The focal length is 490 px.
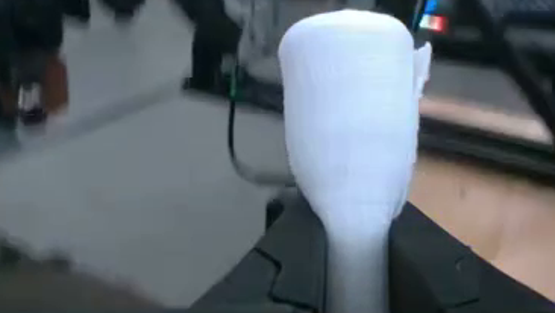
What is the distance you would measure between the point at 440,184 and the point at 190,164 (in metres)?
1.75

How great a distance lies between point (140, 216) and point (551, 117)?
1570 mm

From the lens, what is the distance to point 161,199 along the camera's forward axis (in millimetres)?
1919

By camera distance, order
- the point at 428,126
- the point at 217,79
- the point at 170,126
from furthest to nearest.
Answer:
the point at 170,126
the point at 217,79
the point at 428,126

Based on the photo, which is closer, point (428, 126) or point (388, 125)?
point (388, 125)

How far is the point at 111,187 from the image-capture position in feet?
6.48

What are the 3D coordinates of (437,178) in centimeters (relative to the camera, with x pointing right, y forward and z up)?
(16.3, 49.5, -2.2)

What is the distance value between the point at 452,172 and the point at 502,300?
47.0cm

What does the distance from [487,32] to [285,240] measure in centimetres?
45.5

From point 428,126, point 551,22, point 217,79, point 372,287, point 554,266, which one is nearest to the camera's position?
point 372,287

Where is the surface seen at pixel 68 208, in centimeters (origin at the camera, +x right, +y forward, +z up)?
(-75.5, 184.8, -18.7)

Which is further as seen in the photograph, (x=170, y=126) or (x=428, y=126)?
(x=170, y=126)

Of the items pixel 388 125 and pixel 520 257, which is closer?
pixel 388 125

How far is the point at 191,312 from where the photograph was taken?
0.04 m

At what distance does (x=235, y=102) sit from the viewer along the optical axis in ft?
2.18

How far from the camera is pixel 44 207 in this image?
1.85 metres

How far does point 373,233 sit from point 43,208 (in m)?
1.96

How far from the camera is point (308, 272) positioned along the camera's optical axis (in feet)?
0.22

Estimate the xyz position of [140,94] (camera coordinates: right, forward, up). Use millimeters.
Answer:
(-761, 2775, 345)

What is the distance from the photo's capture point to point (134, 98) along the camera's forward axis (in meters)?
2.75

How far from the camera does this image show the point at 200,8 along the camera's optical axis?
59.9cm

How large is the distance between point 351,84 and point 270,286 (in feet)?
0.15

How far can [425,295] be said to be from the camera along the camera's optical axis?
0.226 ft
